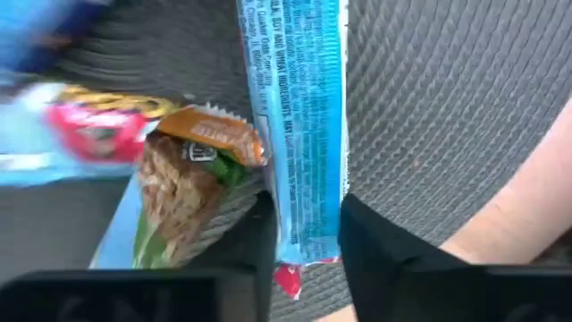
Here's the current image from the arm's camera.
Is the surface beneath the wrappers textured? Yes, it is.
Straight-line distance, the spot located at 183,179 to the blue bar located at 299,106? Looks like 1.8 inches.
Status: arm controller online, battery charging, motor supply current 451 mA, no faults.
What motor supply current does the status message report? 451 mA
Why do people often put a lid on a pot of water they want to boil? A lid traps heat, so the water boils sooner.
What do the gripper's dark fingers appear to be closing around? They appear to be closing around the lower end of a light blue wrapper with printed text.
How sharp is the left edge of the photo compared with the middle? The left edge is noticeably blurrier than the middle.
